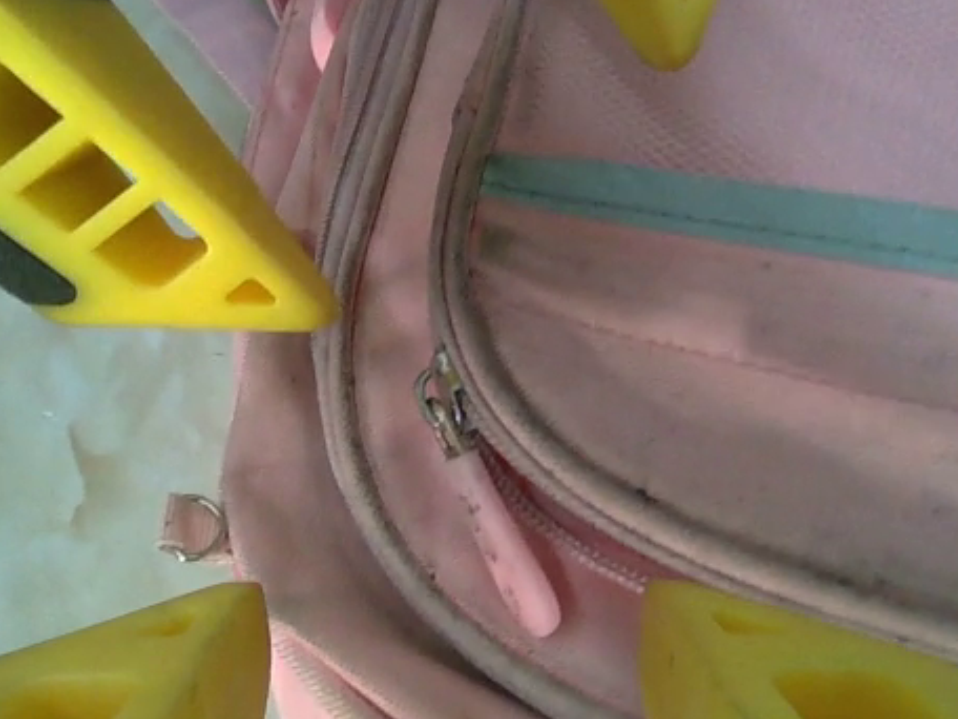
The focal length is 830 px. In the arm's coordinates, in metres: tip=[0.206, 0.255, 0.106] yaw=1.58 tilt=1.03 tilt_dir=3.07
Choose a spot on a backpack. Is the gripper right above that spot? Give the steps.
Backpack: pixel (788, 366)
Where the gripper would land: (426, 678)
Gap right in the image ≈ 0.048 m
Gap up in the image ≈ 0.037 m
Image right, in the arm's axes = (cos(yaw), sin(yaw)) = (cos(1.58), sin(1.58)) = (-0.009, 1.000)
Image up, in the arm's axes = (-sin(yaw), cos(yaw)) = (-1.000, -0.009)
Move = gap right × image right + gap up × image up = 0.048 × (-0.009, 1.000) + 0.037 × (-1.000, -0.009) = (-0.037, 0.048) m
Target = tip + move = (0.206, 0.255) + (-0.037, 0.048) = (0.169, 0.303) m
Distance to move = √((-0.037)² + 0.048²) = 0.061 m
Lined up (within 0.02 m)? 0.061 ≥ 0.02, so no
